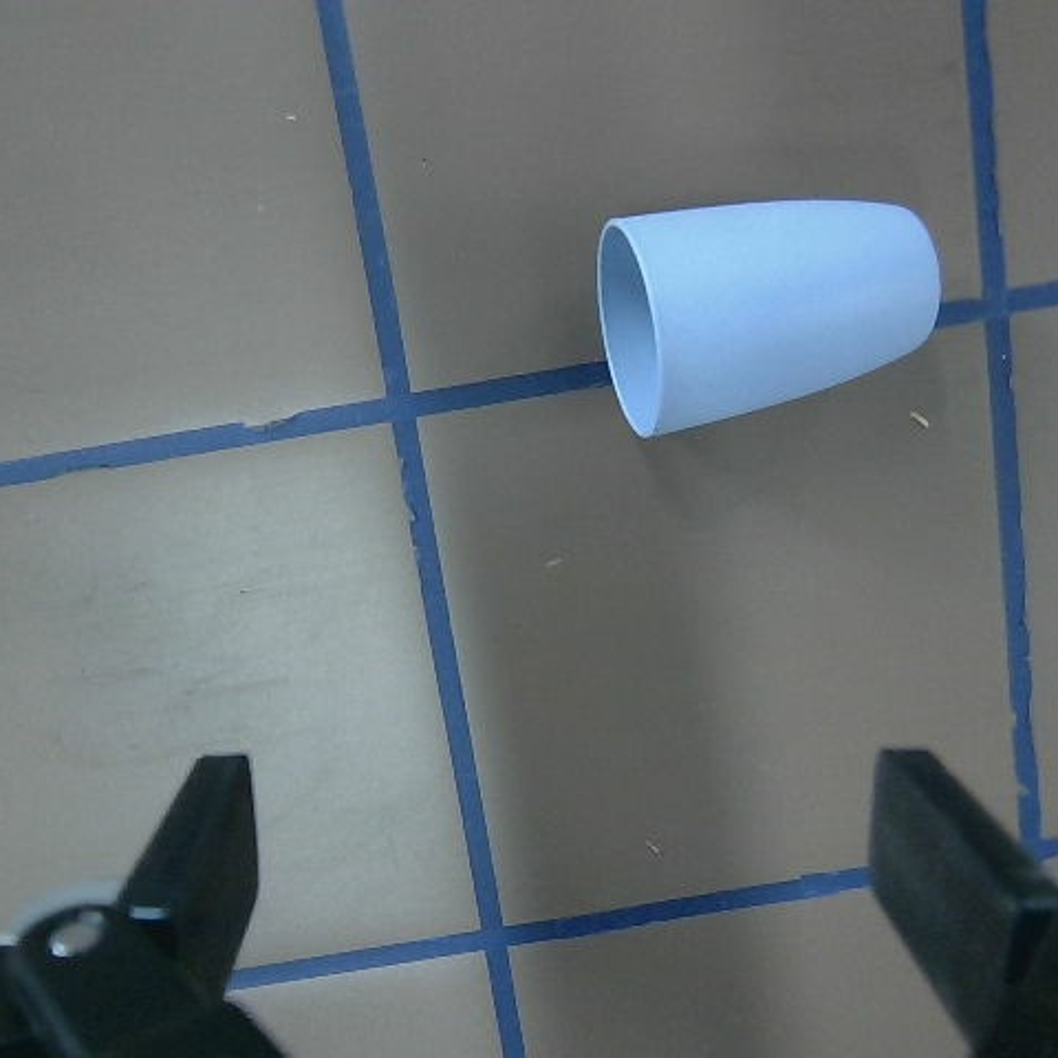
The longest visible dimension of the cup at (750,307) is 118 mm.
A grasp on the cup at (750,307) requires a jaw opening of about 69 mm.
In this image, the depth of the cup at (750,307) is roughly 336 mm.
